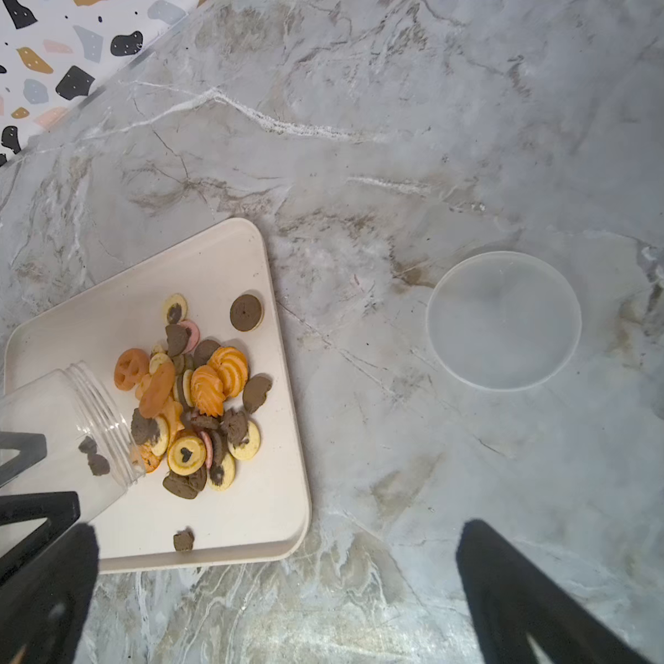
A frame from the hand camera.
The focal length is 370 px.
how far in front of the tool tip is the tray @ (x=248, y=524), along the approach
Report lengths in cm.
~13.9 cm.
Lateral offset, tool tip to the tray in cm?
Left: 2.6 cm.
